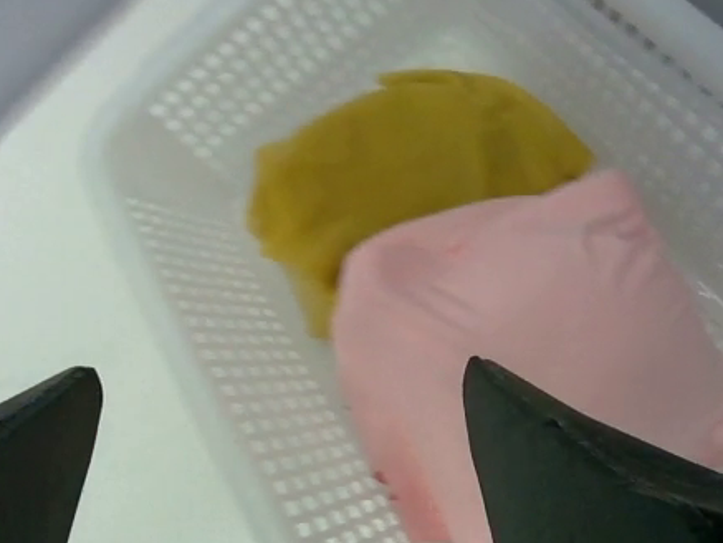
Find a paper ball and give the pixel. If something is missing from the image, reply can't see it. can't see it
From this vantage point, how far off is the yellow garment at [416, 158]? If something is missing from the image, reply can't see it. The yellow garment at [416, 158] sits about 32.4 cm away.
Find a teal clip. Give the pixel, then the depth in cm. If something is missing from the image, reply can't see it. can't see it
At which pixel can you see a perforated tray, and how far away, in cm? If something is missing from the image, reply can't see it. [186, 108], 36.2 cm
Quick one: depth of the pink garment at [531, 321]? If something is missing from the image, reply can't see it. Looks like 26.8 cm.
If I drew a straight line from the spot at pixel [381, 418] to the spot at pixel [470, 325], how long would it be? About 7.2 cm, straight-line.
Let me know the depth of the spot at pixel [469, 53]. Maybe 40.3 cm.
